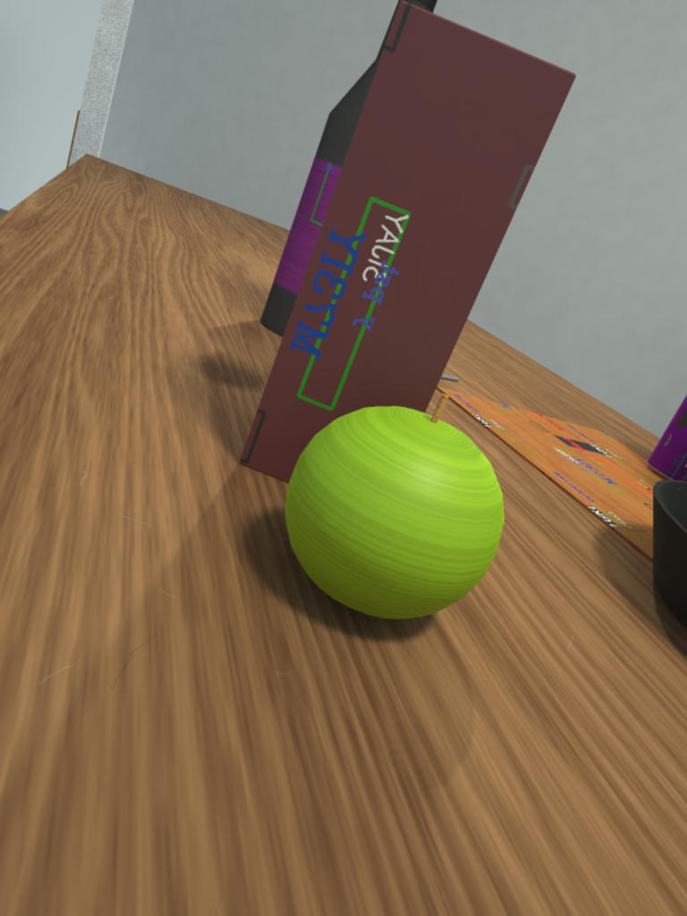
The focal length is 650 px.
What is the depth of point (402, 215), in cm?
26.6
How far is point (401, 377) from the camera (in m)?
0.289
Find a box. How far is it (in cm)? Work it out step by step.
Position in the image: (407, 229)
Edge pixels: (320, 231), (476, 297)
Span in pixels = √((476 - 320)² + (297 - 231)²) = 169 px
Physical span ≈ 7.1 cm
Depth = focal length · physical span / span in pixels = 650 · 7.1 / 169 = 27.3 cm
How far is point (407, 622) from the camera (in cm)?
24.1
